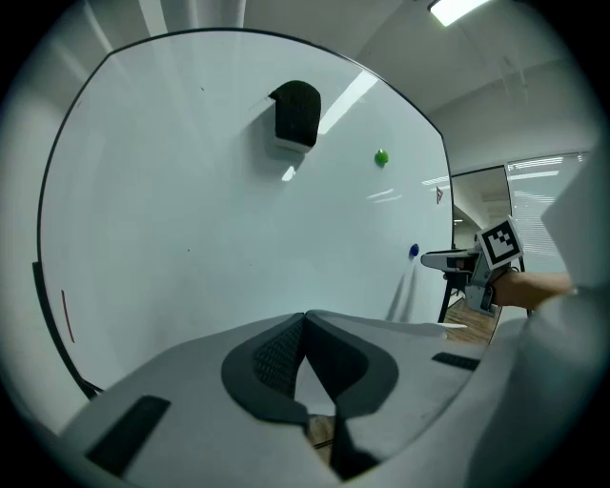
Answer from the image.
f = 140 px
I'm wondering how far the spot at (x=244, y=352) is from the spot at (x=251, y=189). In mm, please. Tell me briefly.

Measured point to point, the spot at (x=251, y=189) and the spot at (x=244, y=352) are 173 millimeters apart.

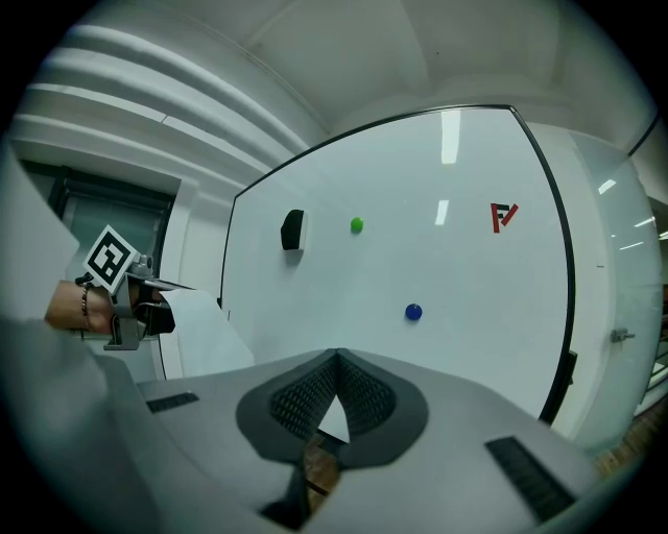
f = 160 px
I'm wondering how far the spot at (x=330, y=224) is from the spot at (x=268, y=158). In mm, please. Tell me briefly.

Measured point to point, the spot at (x=268, y=158) and the spot at (x=330, y=224) are 813 millimeters apart.

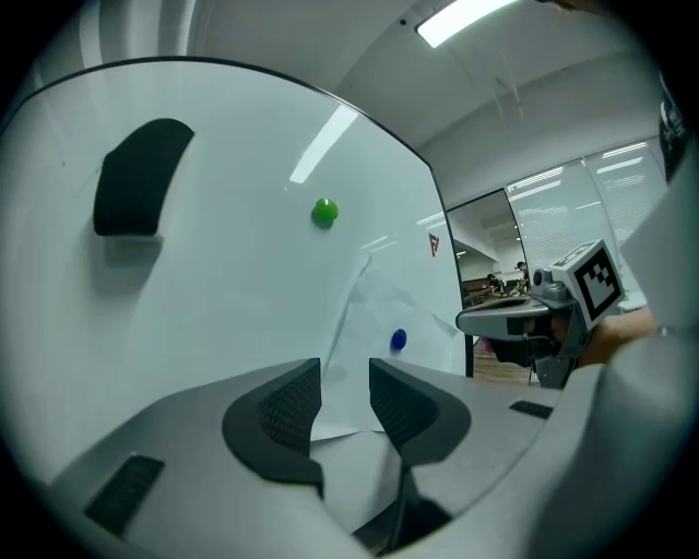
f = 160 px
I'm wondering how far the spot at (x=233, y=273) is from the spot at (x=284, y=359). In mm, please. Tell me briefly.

Measured point to point, the spot at (x=284, y=359) and the spot at (x=233, y=273) are 88 millimeters apart.

